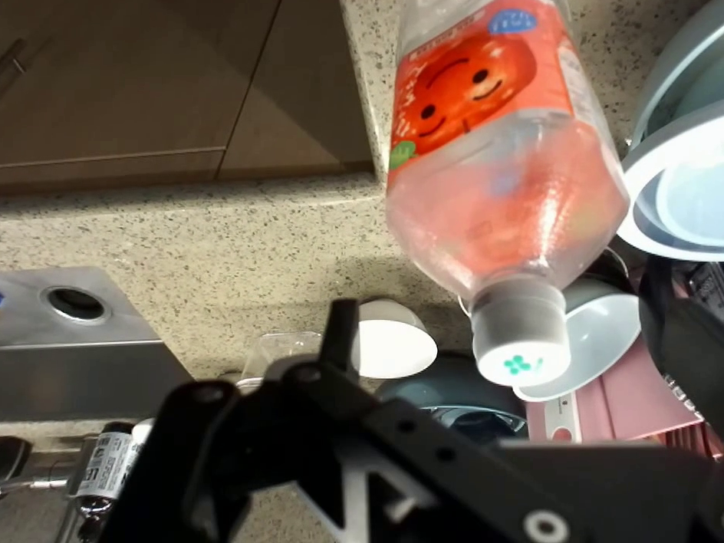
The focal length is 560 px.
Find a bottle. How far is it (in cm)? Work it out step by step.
Position in the image: (508, 199)
Opposite edges: (387, 188), (623, 188)
Size in the image = 623 - 387 = 236 px
Physical size ≈ 8.7 cm
Distance from the camera = focal length × physical size / size in the image = 560 × 8.7 / 236 = 20.6 cm
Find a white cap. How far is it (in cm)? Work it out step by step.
Position in the image: (521, 348)
Opposite edges: (514, 278), (525, 385)
Size in the image = √((525 - 514)² + (385 - 278)²) = 108 px
Physical size ≈ 3.6 cm
Distance from the camera = focal length × physical size / size in the image = 560 × 3.6 / 108 = 18.7 cm
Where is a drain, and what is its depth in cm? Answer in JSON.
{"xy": [71, 302], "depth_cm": 97.6}
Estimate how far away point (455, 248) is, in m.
0.201
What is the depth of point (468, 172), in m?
0.196
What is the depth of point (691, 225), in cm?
42.0
